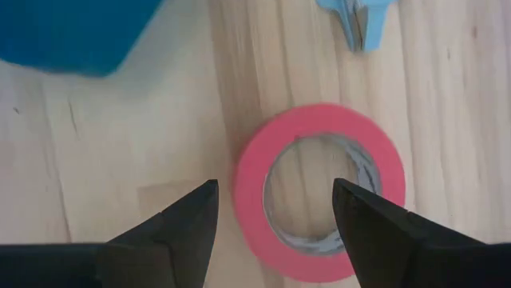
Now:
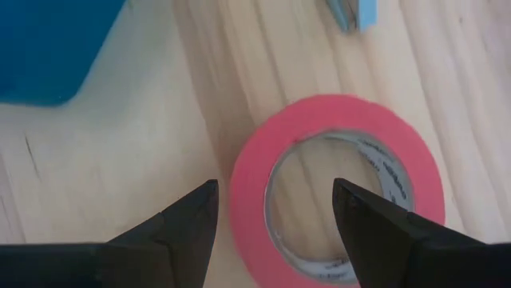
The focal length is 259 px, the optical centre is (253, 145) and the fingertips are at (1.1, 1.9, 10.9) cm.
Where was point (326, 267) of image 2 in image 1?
[306, 241]
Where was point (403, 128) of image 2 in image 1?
[384, 140]
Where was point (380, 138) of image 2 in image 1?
[365, 147]
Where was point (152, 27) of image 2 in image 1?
[188, 19]
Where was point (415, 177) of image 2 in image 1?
[386, 180]
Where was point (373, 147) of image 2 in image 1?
[357, 152]
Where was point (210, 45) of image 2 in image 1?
[235, 43]
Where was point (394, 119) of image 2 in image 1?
[379, 133]
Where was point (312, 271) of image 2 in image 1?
[295, 244]
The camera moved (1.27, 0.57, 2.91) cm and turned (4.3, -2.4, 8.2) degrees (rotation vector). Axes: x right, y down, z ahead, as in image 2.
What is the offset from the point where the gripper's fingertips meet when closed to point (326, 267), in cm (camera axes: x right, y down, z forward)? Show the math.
Same point in image 1: (306, 241)
Lens distortion: small
Corrected for the turn = (306, 241) rotated by (-4.3, 2.4, -8.2) degrees = (334, 255)
Parallax in y = 255 − 267 = -12 px
Pixels from centre = 255 − 145 = 110 px
Depth = (focal length × move down − pixels from centre × move ahead) ÷ parallax = (259 × 0.57 − 110 × 2.91) ÷ (-12) = (147.63 − 320.1) ÷ (-12) = -172.47 ÷ (-12) = 14.4 cm
Right of the camera = (x − centre x) × depth ÷ focal length = (326 − 253) × 14.4 ÷ 259 = 4.1 cm
Down from the camera = (y − centre y) × depth ÷ focal length = (267 − 145) × 14.4 ÷ 259 = 6.8 cm
Offset = (right, down, depth) − fingertips = (4.1, 6.8, 14.4) − (1.1, 1.9, 10.9) = (3.0, 4.9, 3.5) cm
Is that point where the fingertips would close? no
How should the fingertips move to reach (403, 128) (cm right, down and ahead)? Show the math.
Same point in image 1: (384, 140)
Lens distortion: small
Corrected for the turn = (384, 140) rotated by (-4.3, 2.4, -8.2) degrees = (397, 140)
Parallax in y = 140 − 128 = 12 px
Pixels from centre = 140 − 145 = -5 px
Depth = (focal length × move down − pixels from centre × move ahead) ÷ parallax = (259 × 0.57 − (-5) × 2.91) ÷ 12 = (147.63 − (-14.55)) ÷ 12 = 162.18 ÷ 12 = 13.5 cm
Right of the camera = (x − centre x) × depth ÷ focal length = (403 − 253) × 13.5 ÷ 259 = 7.8 cm
Down from the camera = (y − centre y) × depth ÷ focal length = (128 − 145) × 13.5 ÷ 259 = -0.9 cm
Offset = (right, down, depth) − fingertips = (7.8, -0.9, 13.5) − (1.1, 1.9, 10.9) = (6.7, -2.8, 2.6) cm
Is that point where the fingertips would close? no
